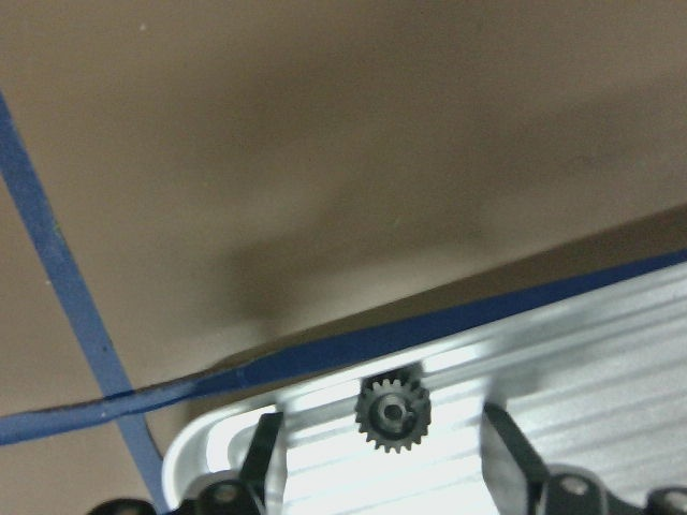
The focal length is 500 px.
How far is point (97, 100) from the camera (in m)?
0.14
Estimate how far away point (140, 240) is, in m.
0.15
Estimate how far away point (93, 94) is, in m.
0.14
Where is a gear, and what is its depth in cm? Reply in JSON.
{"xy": [392, 408], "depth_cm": 14.5}
